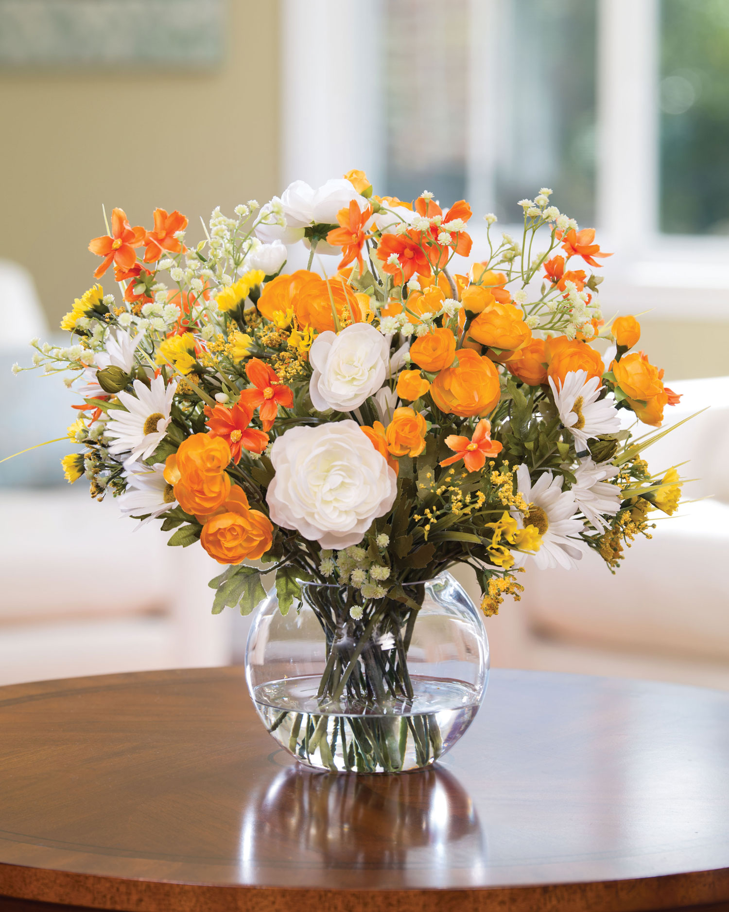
camera range to the white daisy at pixel (550, 521) (m): 1.38
the orange ranunculus flower at pixel (199, 473) distance to camera (m): 1.32
the floral arrangement range from camera (m): 1.32
range the large white ranunculus bloom at pixel (329, 483) to the surface at (48, 783) (m): 0.36
the large white ranunculus bloom at pixel (329, 483) range from camera (m): 1.31
the orange ranunculus flower at pixel (199, 473) to the white daisy at pixel (550, 521) straight line (m): 0.27
the green leaf at pixel (238, 589) ↔ the clear glass vase at pixel (368, 675) distance (m): 0.12
straight-line distance the floral arrangement at pixel (363, 395) to the surface at (555, 742) (m): 0.42
